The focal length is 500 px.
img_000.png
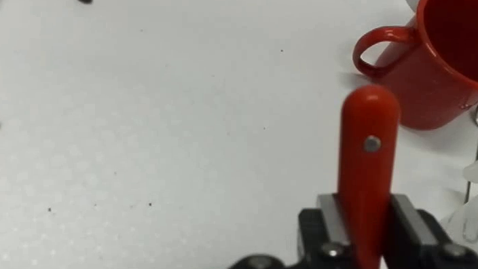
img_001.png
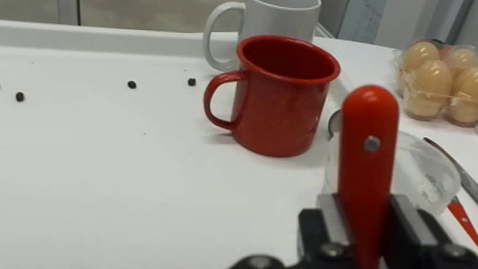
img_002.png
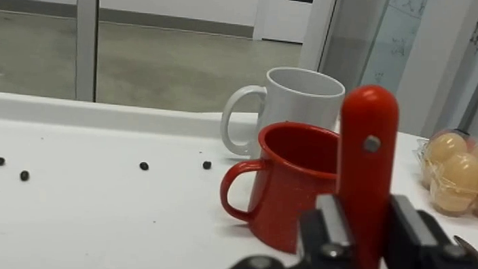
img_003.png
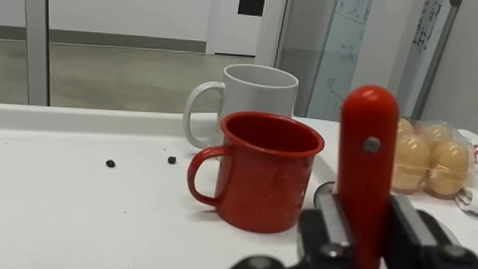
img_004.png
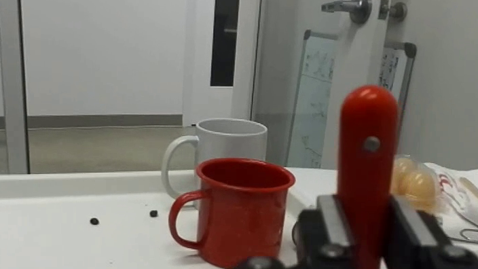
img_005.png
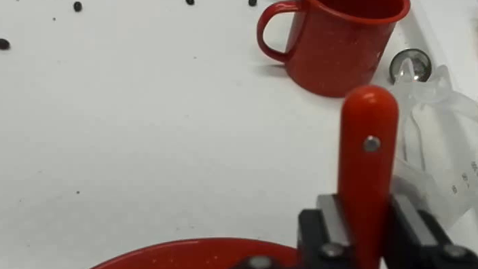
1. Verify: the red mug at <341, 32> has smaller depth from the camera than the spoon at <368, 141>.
no
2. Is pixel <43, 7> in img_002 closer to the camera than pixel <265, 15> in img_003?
no
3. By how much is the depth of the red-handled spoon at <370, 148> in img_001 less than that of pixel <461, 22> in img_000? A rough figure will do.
9 in
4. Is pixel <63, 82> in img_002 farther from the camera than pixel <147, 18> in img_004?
no
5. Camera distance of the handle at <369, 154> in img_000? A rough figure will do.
6 in
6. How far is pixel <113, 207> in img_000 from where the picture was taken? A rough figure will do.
13 in
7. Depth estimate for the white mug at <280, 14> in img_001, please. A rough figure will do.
19 in
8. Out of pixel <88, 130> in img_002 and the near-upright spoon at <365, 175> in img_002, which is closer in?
the near-upright spoon at <365, 175> in img_002
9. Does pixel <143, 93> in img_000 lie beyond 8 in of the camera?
yes
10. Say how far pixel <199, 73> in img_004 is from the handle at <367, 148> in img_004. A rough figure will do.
131 in
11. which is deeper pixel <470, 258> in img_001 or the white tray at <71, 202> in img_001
the white tray at <71, 202> in img_001
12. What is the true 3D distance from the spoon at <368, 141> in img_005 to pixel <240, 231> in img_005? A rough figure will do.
7 in
